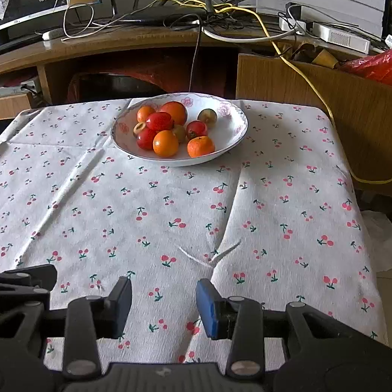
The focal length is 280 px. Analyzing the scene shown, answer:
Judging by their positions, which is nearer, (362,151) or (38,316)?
(38,316)

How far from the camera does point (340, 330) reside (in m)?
0.07

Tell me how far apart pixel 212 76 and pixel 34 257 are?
553mm

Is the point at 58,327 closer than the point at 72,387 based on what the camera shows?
No

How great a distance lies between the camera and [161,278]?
234 millimetres

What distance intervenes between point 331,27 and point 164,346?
2.194ft

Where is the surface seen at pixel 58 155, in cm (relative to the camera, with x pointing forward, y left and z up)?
(37.5, 20.0, 6.3)

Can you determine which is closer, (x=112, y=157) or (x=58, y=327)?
(x=58, y=327)

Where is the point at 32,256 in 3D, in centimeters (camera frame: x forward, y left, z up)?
(24.8, 16.7, -6.0)

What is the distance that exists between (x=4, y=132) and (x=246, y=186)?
1.485 feet

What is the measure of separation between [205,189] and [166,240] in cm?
7.9

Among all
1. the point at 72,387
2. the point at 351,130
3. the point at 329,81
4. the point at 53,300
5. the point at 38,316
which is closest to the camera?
the point at 72,387

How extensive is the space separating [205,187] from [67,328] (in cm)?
25.7

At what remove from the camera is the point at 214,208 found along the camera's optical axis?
0.949 ft

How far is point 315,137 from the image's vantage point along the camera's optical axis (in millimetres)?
382

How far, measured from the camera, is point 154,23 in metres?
0.51

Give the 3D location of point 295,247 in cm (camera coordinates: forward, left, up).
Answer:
(25.2, -9.6, -4.7)

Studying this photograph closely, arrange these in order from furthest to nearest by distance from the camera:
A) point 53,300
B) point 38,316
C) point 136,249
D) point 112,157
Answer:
point 112,157
point 136,249
point 53,300
point 38,316

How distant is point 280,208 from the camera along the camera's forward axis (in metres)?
0.29

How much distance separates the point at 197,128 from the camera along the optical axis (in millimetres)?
350

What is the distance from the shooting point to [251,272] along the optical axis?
0.23 meters

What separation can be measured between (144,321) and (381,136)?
514mm

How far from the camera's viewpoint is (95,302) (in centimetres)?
9.0
